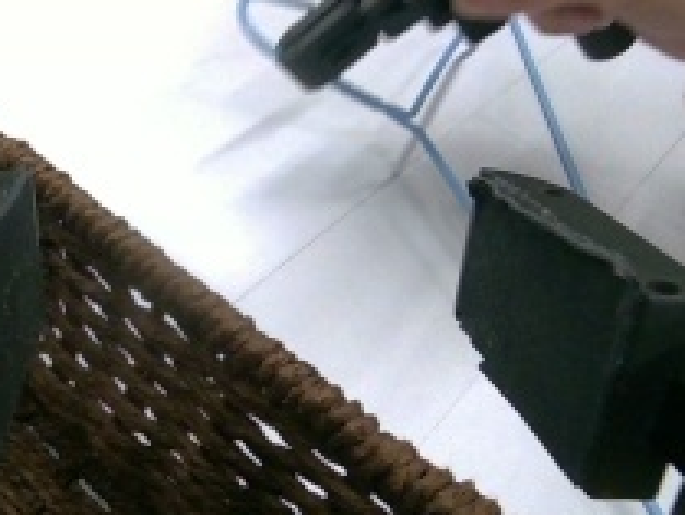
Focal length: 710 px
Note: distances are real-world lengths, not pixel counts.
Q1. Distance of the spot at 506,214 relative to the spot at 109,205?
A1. 244 millimetres.

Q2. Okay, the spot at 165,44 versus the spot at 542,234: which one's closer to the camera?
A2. The spot at 542,234.

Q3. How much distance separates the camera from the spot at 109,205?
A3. 315 millimetres.

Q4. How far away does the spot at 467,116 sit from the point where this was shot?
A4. 425 millimetres.

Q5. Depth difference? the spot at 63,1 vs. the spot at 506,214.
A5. 311 millimetres.

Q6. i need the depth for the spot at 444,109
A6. 425 millimetres.

